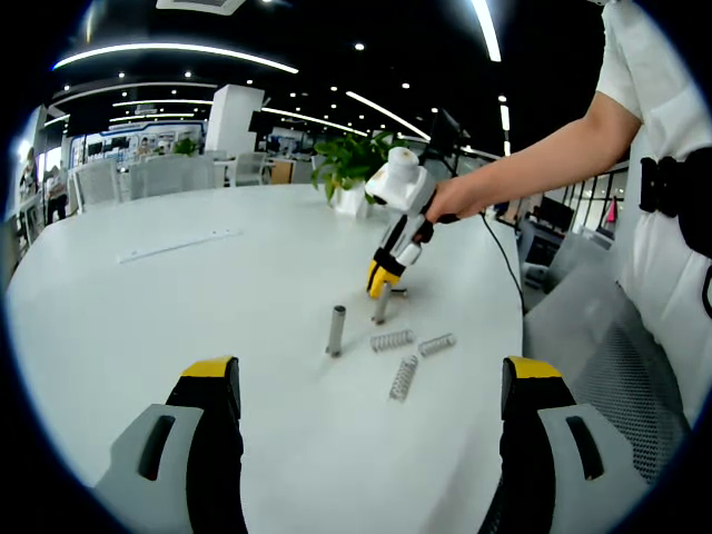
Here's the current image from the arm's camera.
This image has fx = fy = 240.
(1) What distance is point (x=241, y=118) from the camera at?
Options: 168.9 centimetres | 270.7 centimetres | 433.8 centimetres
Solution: 433.8 centimetres
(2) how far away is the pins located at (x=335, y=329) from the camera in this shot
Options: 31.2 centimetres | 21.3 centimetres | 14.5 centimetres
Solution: 21.3 centimetres
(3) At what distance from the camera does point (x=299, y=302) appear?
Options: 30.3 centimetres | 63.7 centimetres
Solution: 30.3 centimetres
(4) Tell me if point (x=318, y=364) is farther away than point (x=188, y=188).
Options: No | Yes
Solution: No
